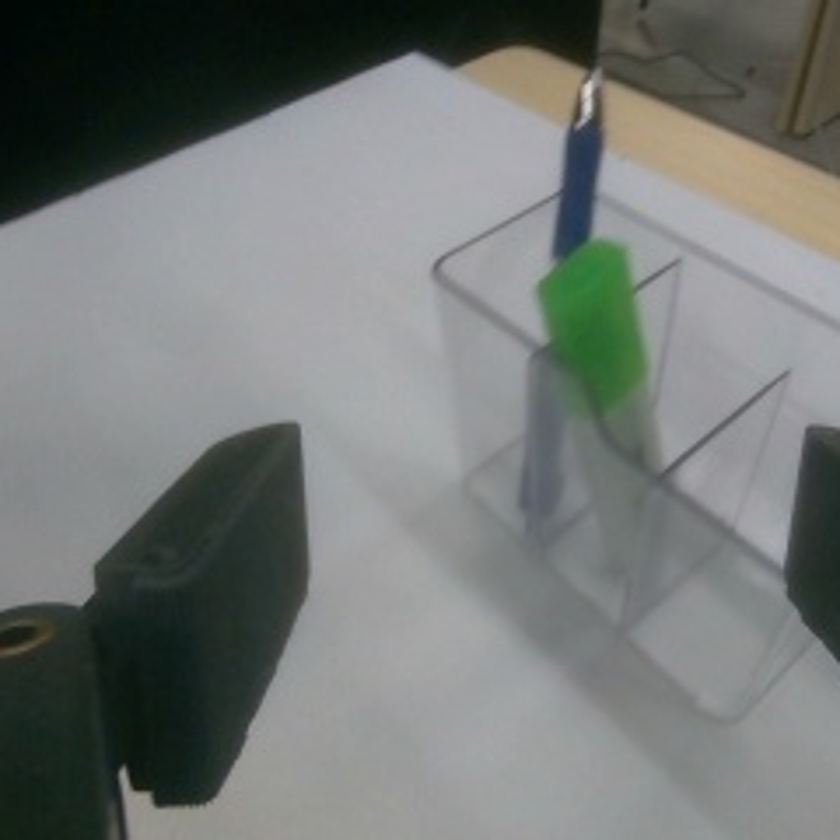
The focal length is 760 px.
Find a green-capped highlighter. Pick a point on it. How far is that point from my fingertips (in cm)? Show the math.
Where the fingertips would meet: at (538, 478), depth ≈ 11.2 cm
Green-capped highlighter: at (586, 292), depth ≈ 17.5 cm
Ahead = object depth - fingertip depth = 17.5 - 11.2 = 6.3 cm
Right of the fingertips ≈ 1.6 cm
Down from the fingertips ≈ -3.8 cm
Straight-line distance = √(ahead² + right² + down²) = √(6.3² + 1.6² + (-3.8)²) = 7.5 cm
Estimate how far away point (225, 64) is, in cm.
83.8
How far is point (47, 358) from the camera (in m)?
0.35
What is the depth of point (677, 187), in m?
0.41
